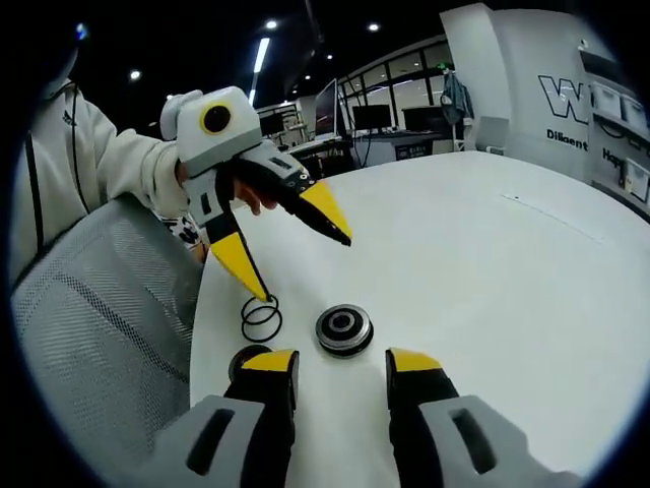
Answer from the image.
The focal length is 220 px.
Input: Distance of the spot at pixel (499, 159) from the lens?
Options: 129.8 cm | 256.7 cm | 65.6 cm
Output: 65.6 cm
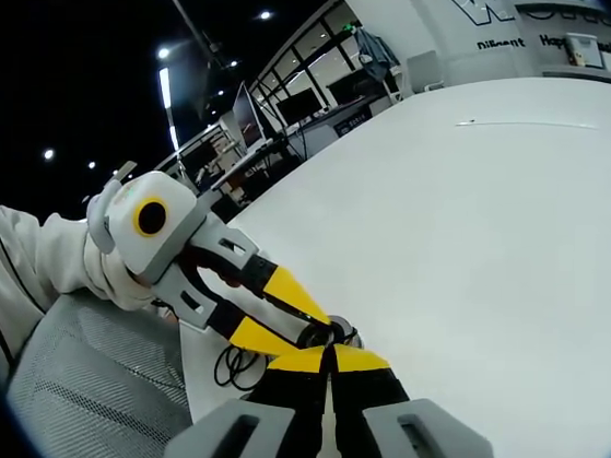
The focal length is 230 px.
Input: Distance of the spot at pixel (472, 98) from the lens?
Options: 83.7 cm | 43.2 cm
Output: 43.2 cm
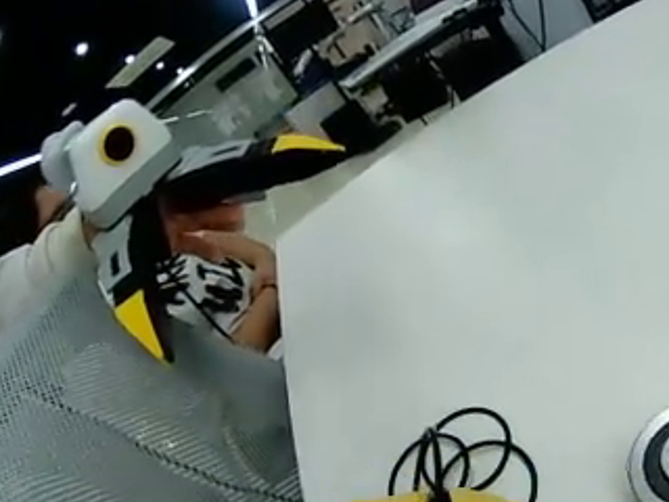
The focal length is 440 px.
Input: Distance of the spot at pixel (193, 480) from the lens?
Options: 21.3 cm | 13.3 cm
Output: 21.3 cm
